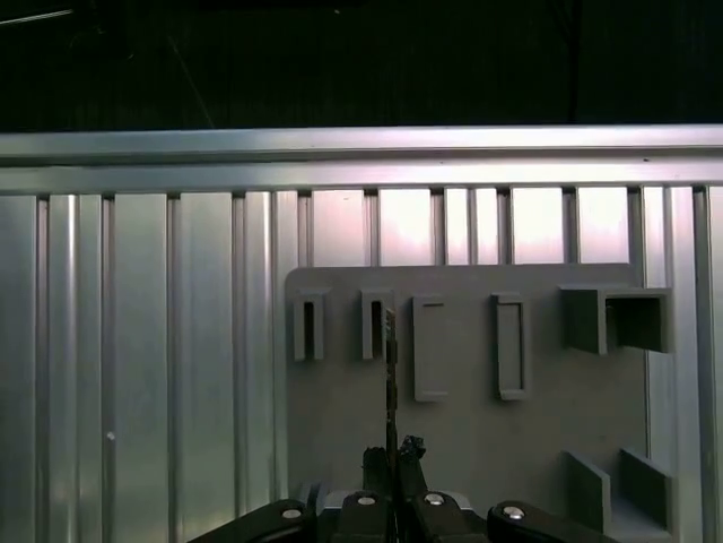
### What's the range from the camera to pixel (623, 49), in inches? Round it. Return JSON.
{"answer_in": 41}

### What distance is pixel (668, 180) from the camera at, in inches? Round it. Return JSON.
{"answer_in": 11}

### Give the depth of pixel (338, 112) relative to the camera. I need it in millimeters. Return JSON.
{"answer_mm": 1039}

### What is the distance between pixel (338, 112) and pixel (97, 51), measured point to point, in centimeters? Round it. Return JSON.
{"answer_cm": 59}

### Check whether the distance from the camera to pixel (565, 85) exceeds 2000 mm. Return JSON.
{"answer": false}

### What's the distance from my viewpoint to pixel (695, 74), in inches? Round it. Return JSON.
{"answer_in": 41}

